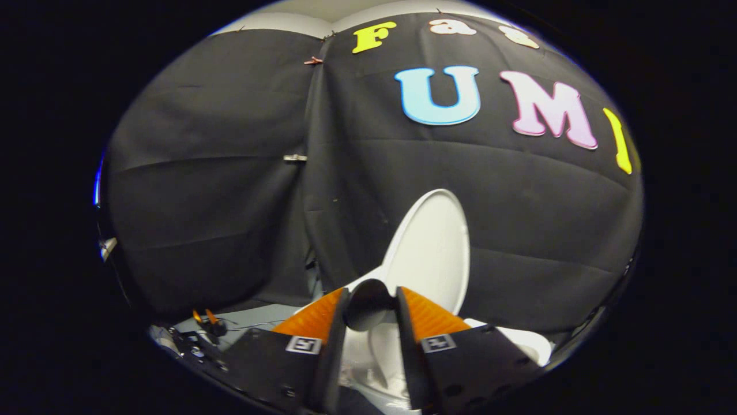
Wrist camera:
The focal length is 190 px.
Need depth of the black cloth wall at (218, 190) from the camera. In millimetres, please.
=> 627 mm.
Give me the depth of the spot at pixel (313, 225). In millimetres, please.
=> 1083 mm.
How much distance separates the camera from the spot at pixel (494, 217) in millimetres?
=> 537 mm.
